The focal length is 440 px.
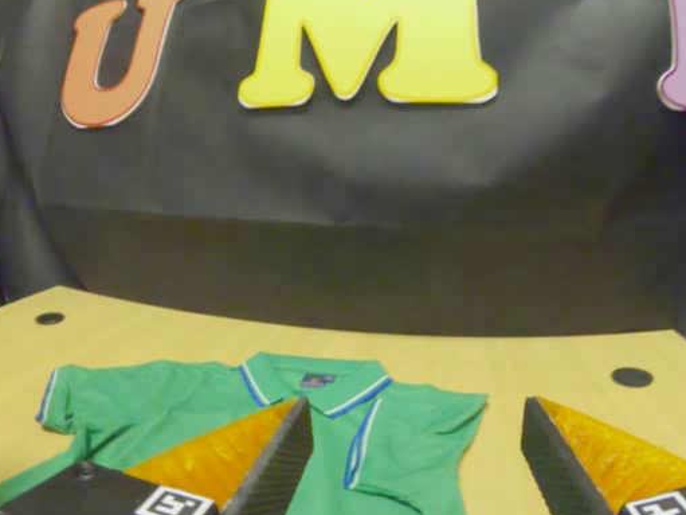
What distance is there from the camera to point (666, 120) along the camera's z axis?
39.6 cm

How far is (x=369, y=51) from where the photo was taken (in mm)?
505

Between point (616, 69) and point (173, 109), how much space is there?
25.10 inches

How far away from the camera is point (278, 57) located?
1.785 feet

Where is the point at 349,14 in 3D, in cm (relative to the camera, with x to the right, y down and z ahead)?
(-0.6, -37.5, 50.4)

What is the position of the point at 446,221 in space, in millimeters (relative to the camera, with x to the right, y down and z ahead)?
(129, -51, 526)

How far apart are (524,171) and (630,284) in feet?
0.816

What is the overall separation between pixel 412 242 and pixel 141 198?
0.437m

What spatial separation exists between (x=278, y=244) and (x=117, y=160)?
0.341 meters

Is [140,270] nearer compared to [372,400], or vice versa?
[372,400]

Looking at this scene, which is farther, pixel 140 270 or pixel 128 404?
pixel 140 270

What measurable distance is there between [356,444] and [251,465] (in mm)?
284

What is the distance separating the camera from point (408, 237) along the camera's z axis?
1.792 ft

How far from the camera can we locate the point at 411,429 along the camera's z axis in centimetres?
37.7

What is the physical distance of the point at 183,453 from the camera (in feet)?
0.360

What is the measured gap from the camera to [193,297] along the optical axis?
2.216ft

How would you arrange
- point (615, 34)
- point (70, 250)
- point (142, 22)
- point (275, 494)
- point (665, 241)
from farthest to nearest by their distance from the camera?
point (70, 250) → point (142, 22) → point (665, 241) → point (615, 34) → point (275, 494)

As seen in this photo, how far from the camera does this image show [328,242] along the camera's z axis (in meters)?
0.576

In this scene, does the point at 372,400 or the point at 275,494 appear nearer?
the point at 275,494

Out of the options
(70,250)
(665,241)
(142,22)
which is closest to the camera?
(665,241)

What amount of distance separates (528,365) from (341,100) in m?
0.458

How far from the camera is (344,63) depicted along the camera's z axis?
0.518 meters

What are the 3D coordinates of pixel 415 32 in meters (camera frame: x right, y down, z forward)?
(0.083, -0.330, 0.484)
